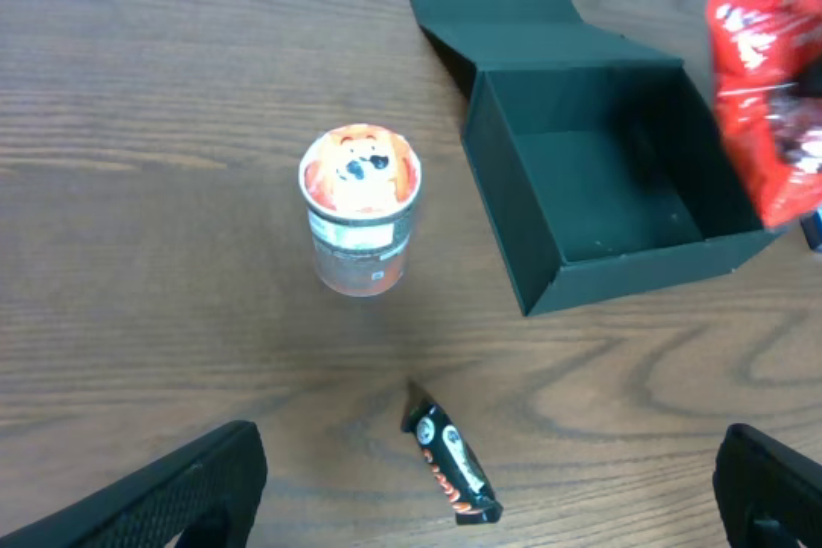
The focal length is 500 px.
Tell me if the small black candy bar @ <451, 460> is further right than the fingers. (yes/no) no
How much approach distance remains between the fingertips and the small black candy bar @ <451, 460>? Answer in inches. approximately 5.5 inches
